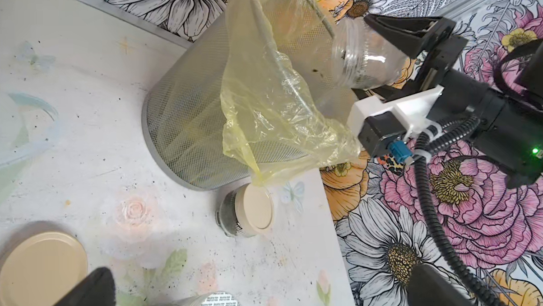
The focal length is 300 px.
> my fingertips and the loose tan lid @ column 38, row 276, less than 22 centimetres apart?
No.
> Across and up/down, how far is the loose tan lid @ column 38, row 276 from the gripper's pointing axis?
Left: 22.8 centimetres and down: 18.5 centimetres.
